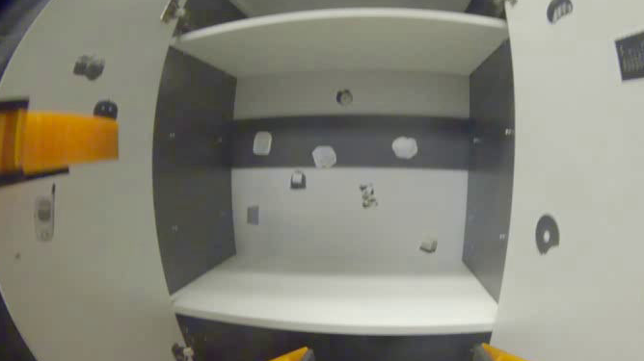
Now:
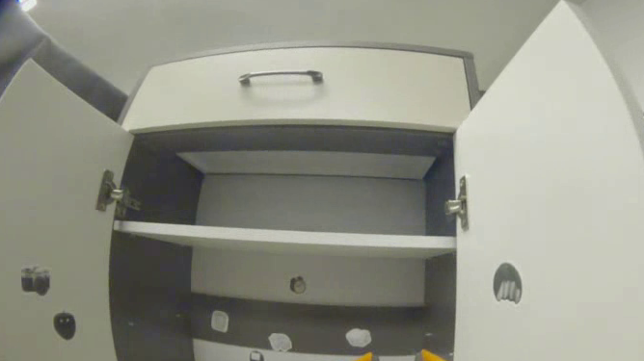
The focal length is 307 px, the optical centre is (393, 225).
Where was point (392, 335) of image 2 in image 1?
[439, 145]
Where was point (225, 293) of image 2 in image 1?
[269, 114]
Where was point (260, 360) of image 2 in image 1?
[302, 182]
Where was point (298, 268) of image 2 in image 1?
[345, 82]
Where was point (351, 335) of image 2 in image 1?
[397, 144]
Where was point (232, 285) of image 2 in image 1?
[277, 105]
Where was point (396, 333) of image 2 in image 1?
[443, 143]
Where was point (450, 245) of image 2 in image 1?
[500, 24]
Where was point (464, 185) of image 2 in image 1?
out of view
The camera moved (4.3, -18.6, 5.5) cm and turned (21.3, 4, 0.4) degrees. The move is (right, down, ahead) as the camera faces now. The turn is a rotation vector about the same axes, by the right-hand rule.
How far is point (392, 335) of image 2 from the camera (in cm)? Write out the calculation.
In image 1: (439, 145)
Lens distortion: too large to triangulate
Depth ≈ 57.8 cm
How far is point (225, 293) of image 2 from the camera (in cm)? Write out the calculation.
In image 1: (269, 114)
Lens distortion: too large to triangulate
Depth ≈ 55.4 cm
